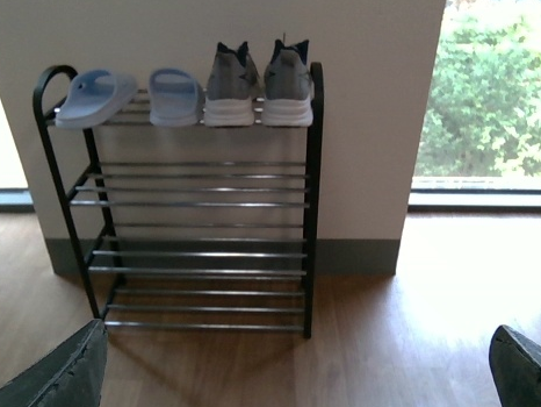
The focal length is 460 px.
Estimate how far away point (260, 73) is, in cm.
82.8
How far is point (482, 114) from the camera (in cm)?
146.5
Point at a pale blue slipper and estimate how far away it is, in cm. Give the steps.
Pixel: (100, 93)
Edges: (66, 99), (131, 99)
Apparent span = 131 - 66 = 65 px
Real span ≈ 10.6 cm
Depth = focal length · real span / apparent span = 460 · 10.6 / 65 = 75.0 cm
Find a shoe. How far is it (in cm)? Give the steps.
Pixel: (288, 85)
Edges: (286, 47), (286, 126)
Apparent span = 126 - 47 = 79 px
Real span ≈ 12.2 cm
Depth = focal length · real span / apparent span = 460 · 12.2 / 79 = 71.0 cm
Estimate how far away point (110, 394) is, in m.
0.922
